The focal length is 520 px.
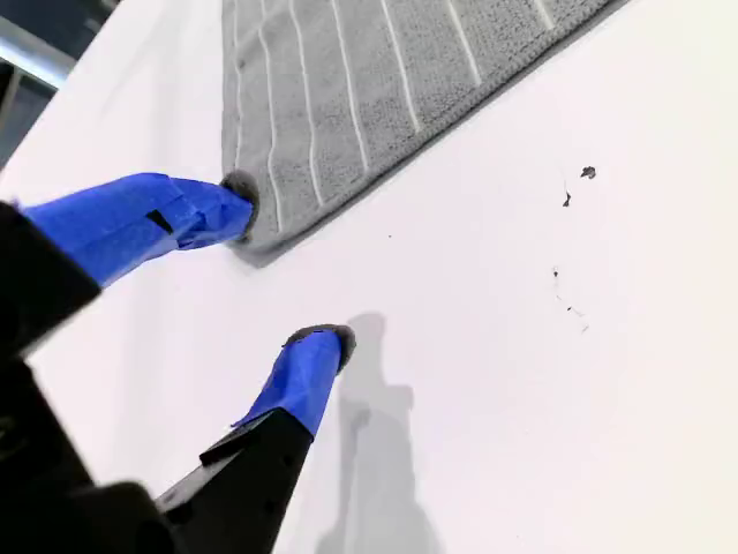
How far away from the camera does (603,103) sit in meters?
0.140

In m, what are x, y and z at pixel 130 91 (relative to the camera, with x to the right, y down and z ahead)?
(-0.199, -0.152, 0.431)

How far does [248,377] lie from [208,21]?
27.3 centimetres

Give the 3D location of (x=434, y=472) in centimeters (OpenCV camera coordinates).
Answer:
(1.6, 5.2, 13.8)

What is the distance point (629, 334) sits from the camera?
118 millimetres

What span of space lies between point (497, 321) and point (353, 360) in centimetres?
5.2

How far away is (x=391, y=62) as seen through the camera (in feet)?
0.669

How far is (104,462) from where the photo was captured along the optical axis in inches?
10.03

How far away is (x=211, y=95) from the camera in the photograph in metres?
0.316

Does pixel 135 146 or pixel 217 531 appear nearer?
pixel 217 531

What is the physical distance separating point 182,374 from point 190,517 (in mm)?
169

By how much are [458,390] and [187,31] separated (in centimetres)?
35.8

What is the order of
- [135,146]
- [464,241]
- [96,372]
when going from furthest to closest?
[135,146] > [96,372] > [464,241]

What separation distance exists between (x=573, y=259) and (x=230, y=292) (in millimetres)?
151

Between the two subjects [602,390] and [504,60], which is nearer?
[602,390]

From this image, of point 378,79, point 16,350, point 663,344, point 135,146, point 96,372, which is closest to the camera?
point 16,350

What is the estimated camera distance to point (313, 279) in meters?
0.196

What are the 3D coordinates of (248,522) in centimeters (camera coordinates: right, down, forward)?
(-2.0, 3.9, 8.3)

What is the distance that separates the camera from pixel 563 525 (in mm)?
114

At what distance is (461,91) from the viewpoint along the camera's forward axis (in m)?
0.173

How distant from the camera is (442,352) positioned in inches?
5.83

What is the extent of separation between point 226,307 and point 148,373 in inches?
2.45

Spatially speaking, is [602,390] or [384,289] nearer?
[602,390]
